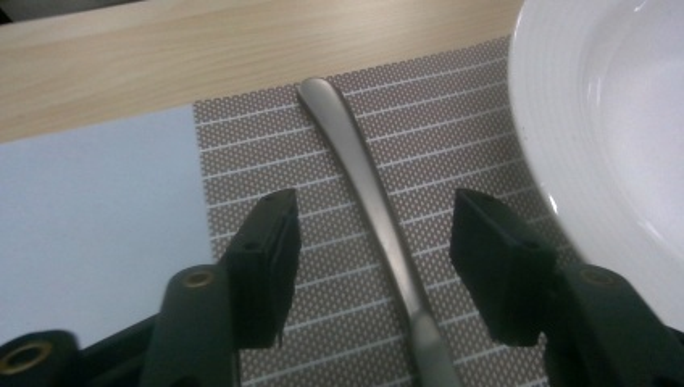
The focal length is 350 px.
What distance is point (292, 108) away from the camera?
0.487 feet

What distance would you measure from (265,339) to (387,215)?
6.9cm

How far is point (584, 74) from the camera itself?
0.130m

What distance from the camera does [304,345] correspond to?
11.5cm

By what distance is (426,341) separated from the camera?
11.4cm

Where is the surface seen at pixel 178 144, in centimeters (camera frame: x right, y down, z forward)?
(-6.6, -2.0, 14.1)

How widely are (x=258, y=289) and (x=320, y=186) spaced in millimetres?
69

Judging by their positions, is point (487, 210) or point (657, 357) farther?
point (487, 210)

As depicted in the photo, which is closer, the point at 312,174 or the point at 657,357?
the point at 657,357

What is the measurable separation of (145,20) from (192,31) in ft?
0.094

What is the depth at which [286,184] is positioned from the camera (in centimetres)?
13.6

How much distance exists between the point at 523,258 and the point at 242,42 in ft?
0.575

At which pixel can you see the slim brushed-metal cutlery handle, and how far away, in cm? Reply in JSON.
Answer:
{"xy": [367, 194], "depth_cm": 13.4}

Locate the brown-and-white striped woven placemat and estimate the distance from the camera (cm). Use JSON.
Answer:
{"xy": [242, 170], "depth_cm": 13.8}

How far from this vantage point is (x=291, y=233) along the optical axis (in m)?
0.089

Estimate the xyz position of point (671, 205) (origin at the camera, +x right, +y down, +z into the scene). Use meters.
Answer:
(0.123, 0.005, 0.129)

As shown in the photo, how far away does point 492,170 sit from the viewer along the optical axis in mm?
140

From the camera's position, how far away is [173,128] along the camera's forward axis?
5.67 inches

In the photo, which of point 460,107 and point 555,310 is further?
point 460,107
